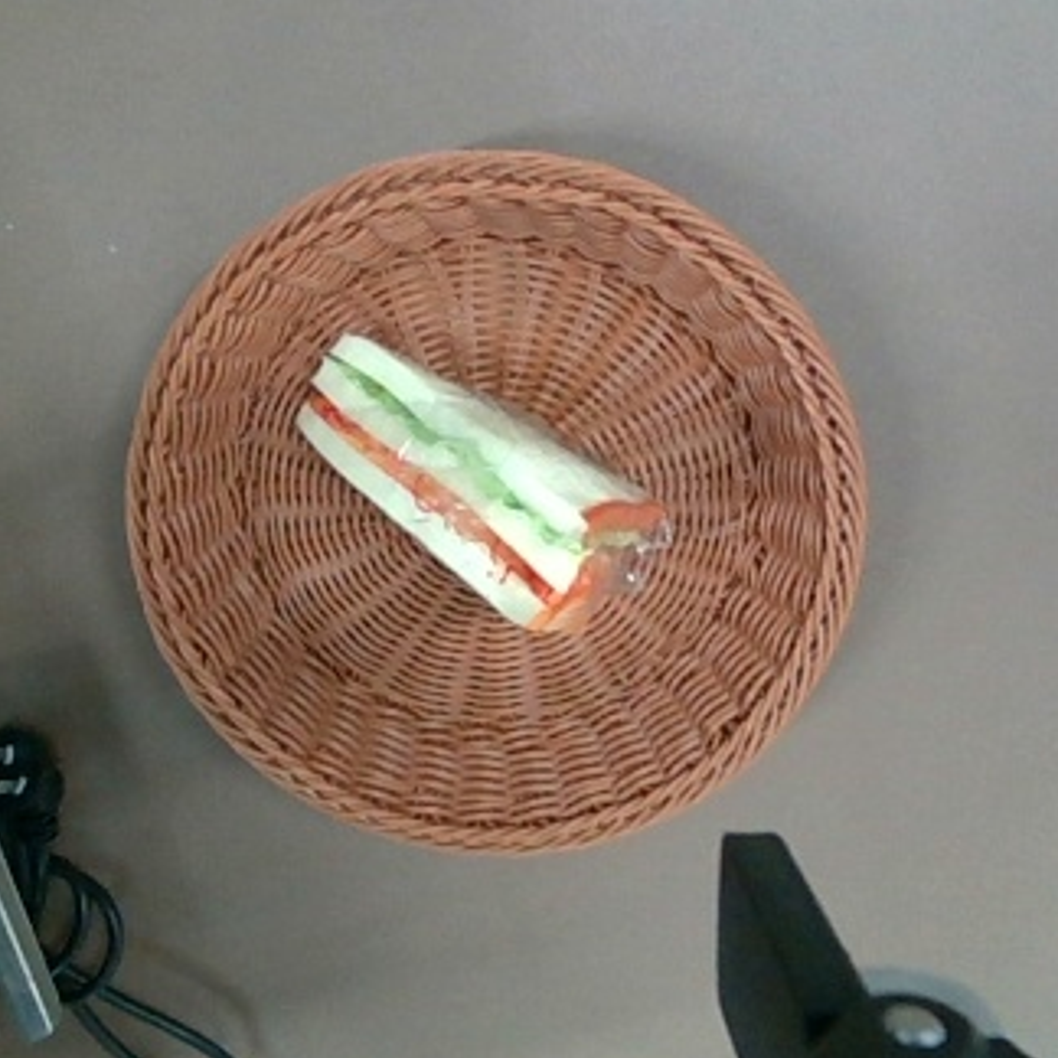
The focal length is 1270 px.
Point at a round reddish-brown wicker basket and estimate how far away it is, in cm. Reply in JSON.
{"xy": [550, 282], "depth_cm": 51.8}
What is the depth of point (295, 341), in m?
0.527
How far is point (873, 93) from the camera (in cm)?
51.0
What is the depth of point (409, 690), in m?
0.565
